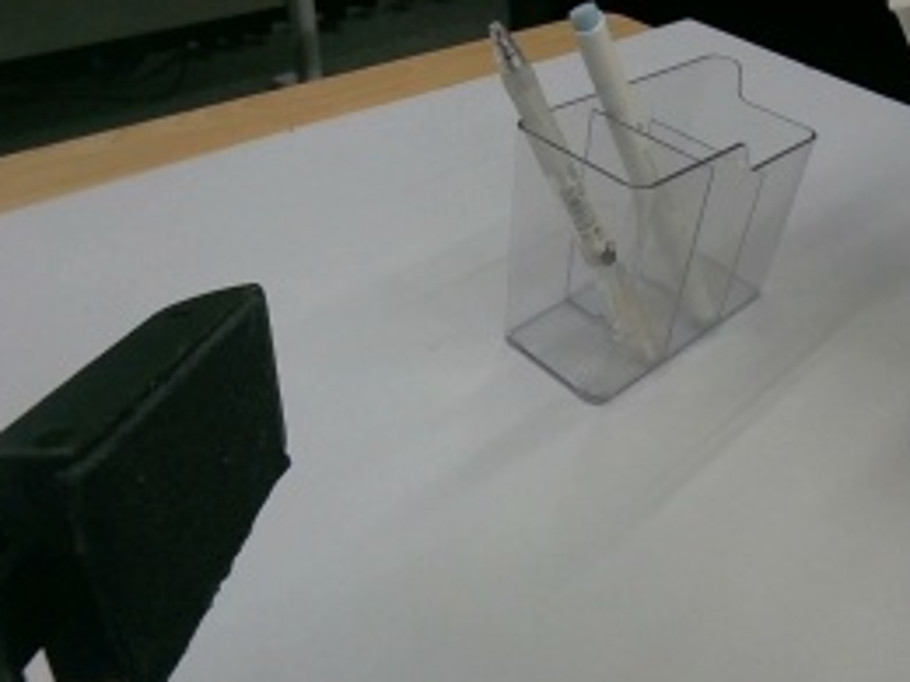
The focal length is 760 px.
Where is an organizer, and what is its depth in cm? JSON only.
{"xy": [691, 225], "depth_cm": 28.4}
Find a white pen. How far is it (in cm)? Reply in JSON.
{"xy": [519, 82], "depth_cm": 26.3}
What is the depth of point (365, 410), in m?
0.301
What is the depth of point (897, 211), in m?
0.461
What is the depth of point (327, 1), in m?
2.346
